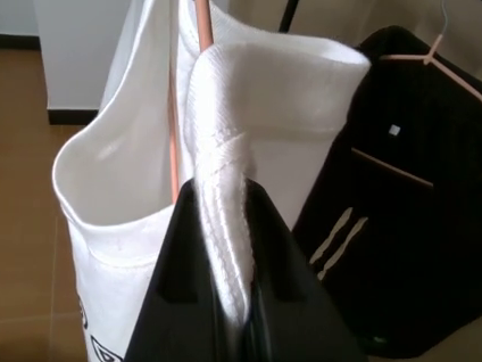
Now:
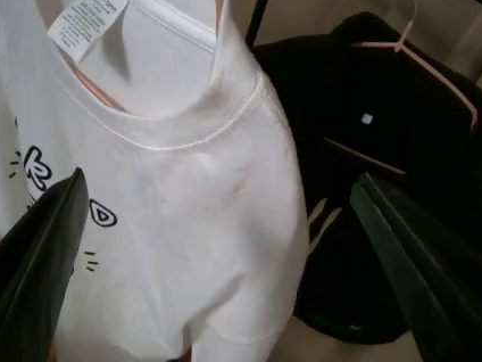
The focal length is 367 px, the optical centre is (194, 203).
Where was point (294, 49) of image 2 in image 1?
hidden
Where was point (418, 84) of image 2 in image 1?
[448, 97]
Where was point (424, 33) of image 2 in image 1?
[455, 46]
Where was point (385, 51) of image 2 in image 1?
[415, 64]
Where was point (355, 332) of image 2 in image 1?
[381, 345]
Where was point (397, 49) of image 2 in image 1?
[426, 62]
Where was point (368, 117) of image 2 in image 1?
[396, 129]
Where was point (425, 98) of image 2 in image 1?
[455, 111]
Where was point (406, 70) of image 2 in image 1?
[435, 82]
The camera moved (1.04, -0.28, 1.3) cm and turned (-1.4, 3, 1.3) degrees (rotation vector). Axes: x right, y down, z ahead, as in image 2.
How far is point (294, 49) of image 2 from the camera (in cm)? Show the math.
In image 1: hidden, so can't triangulate
Depth by eye ≈ 41.6 cm
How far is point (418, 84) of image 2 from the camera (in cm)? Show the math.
In image 1: (448, 97)
Lens distortion: small
Corrected for the turn = (448, 97) rotated by (1.4, -3, -1.3) degrees = (420, 86)
Disparity in x = 420 - 418 = 2 px, too small to triangulate
Depth by eye ≈ 41.1 cm
